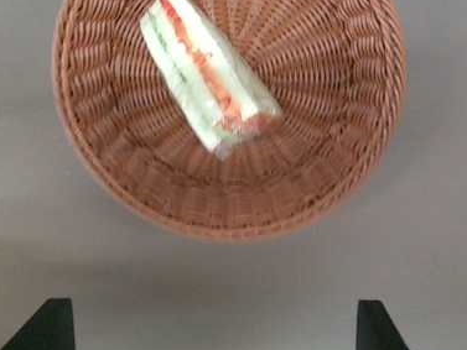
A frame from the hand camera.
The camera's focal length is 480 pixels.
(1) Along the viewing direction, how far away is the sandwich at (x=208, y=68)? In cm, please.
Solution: approx. 35.0cm
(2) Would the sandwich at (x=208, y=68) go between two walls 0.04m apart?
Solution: no
